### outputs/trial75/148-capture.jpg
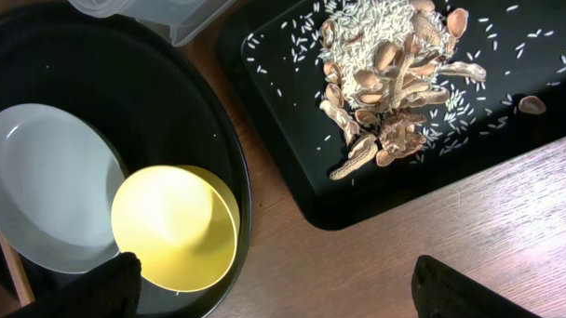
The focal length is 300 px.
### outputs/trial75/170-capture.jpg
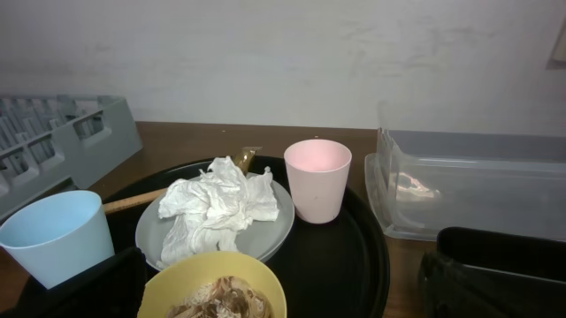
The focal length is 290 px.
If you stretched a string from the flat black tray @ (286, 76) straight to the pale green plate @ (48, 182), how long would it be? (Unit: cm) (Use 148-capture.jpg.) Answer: Best guess: 28.8 cm.
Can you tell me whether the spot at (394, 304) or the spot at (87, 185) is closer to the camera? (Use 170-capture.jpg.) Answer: Pretty sure it's the spot at (394, 304).
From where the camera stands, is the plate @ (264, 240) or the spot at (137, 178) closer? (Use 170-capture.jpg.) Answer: The plate @ (264, 240) is nearer the lens.
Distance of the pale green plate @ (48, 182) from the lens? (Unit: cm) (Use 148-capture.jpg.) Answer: I'd estimate 32.5 cm.
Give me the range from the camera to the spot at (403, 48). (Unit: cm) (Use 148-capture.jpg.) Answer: I'd estimate 23.7 cm.
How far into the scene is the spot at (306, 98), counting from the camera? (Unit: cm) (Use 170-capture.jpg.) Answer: I'd say 59.7 cm.
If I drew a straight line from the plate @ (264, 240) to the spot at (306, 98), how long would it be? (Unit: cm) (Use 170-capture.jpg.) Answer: About 35.3 cm apart.
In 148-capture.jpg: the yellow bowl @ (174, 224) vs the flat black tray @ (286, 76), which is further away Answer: The yellow bowl lies farther out.
